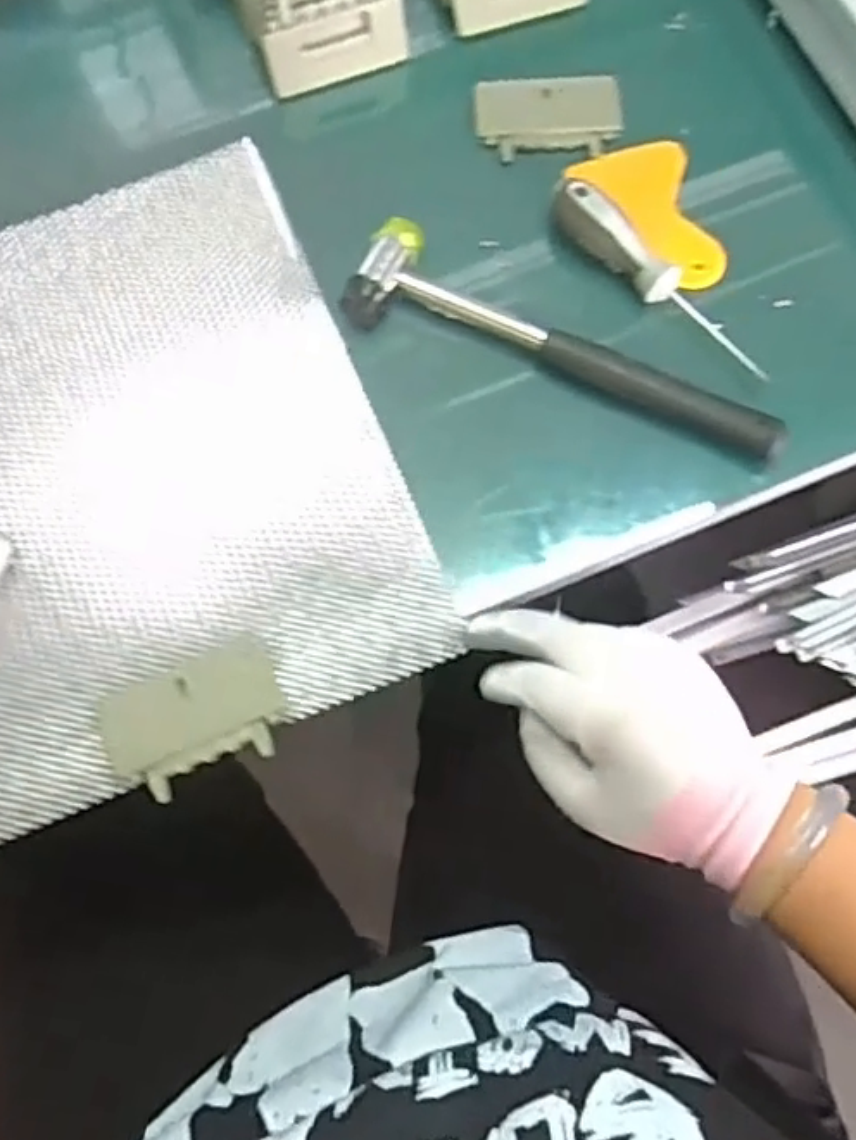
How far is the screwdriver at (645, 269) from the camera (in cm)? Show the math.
Opposite edges: (552, 199), (766, 374)
Real size parallel to the image plane ≈ 15.1 cm
Size in the image = √((766 − 552)² + (374 − 199)²) = 276 px
Focal length ≈ 970 px
Depth = focal length × real size / size in the image = 970 × 15.1 / 276 = 53.1 cm
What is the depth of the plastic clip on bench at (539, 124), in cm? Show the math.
Opposite edges: (473, 123), (622, 112)
Real size parallel to the image plane ≈ 8.9 cm
Size in the image = √((622 − 473)² + (123 − 112)²) = 149 px
Depth = focal length × real size / size in the image = 970 × 8.9 / 149 = 57.9 cm
